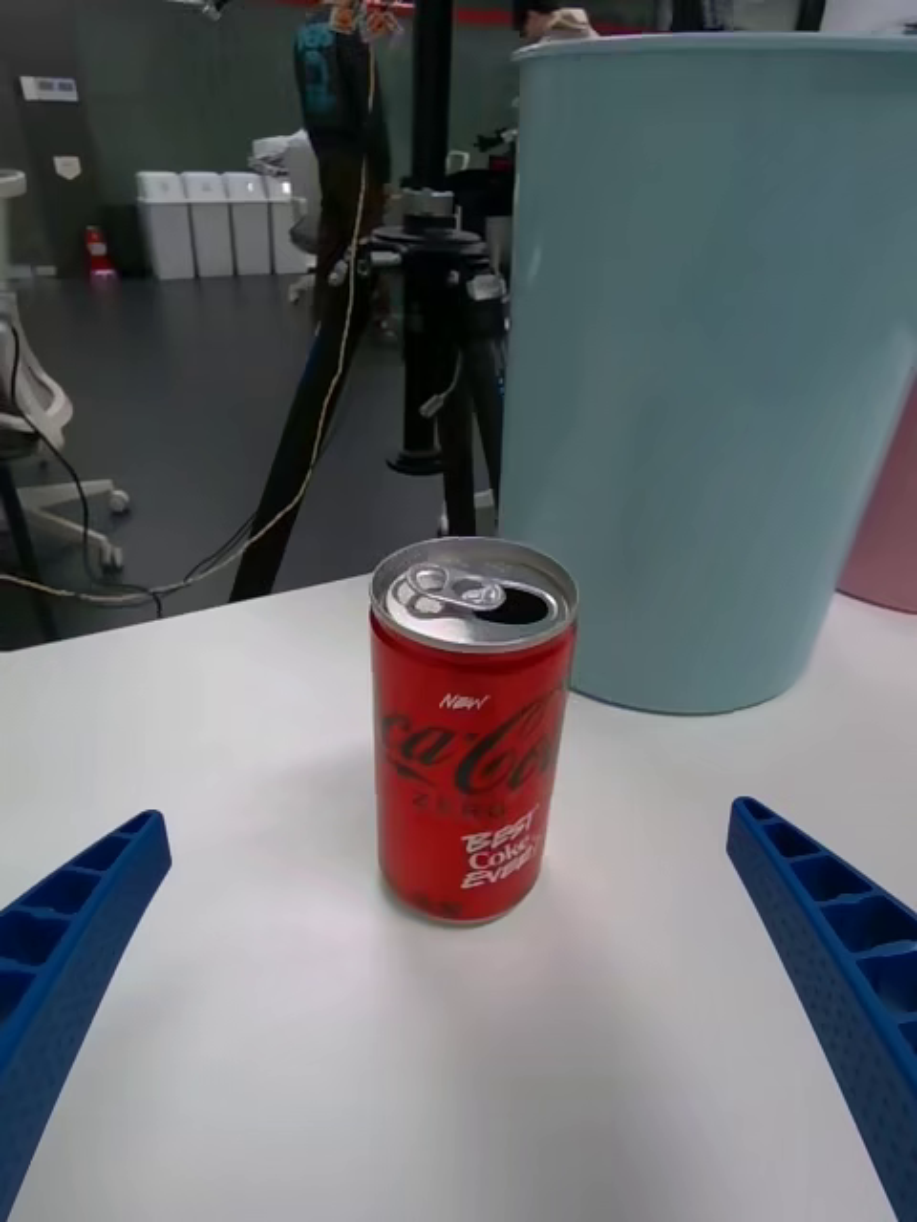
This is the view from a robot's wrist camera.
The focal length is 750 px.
- Give me the range from the camera to the light blue bin at (717, 365).
- Roughly 22.7 cm from the viewpoint.
- What's the overall length of the can at (472, 730)?
- 11.1 cm, roughly.
- What's the grasp width for the can at (472, 730)?
- About 4.8 cm across.
